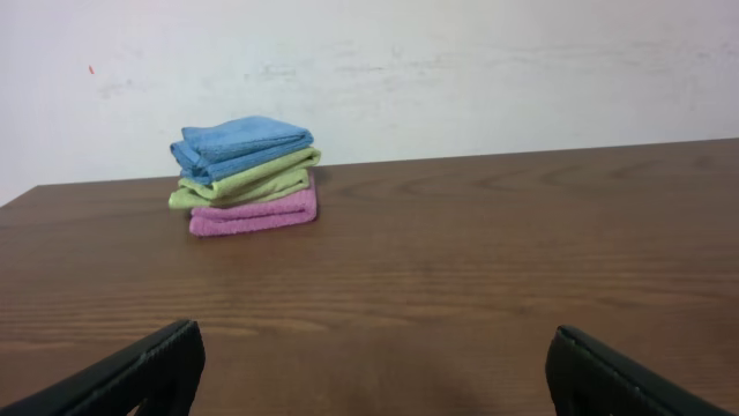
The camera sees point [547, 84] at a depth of 0.61 m.
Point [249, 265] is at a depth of 0.41 m.
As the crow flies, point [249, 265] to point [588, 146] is 0.58 m.
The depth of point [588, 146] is 0.64 m.
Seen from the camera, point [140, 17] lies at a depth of 0.57 m.
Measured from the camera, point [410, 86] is 0.61 m away.
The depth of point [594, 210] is 0.46 m.
